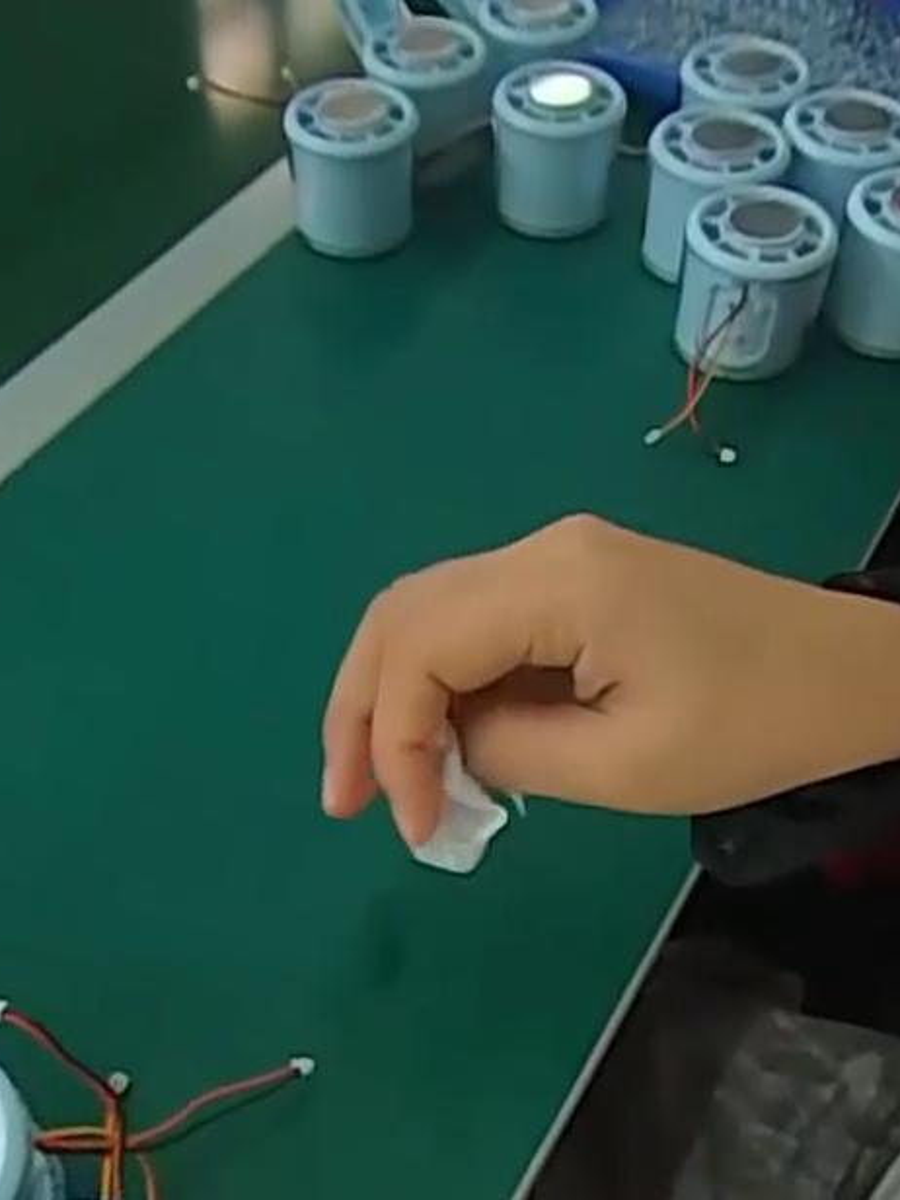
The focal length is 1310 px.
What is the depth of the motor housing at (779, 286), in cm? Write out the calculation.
Opposite edges: (756, 184), (755, 381)
Real size ≈ 8.0 cm
Size in pixels = √((756 - 755)² + (381 - 184)²) = 197 px
Depth = focal length × real size / size in pixels = 1310 × 8.0 / 197 = 53.2 cm
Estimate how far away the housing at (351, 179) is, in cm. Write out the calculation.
Opposite edges: (350, 76), (350, 258)
Real size ≈ 8.4 cm
Size in pixels = 258 - 76 = 182 px
Depth = focal length × real size / size in pixels = 1310 × 8.4 / 182 = 60.5 cm
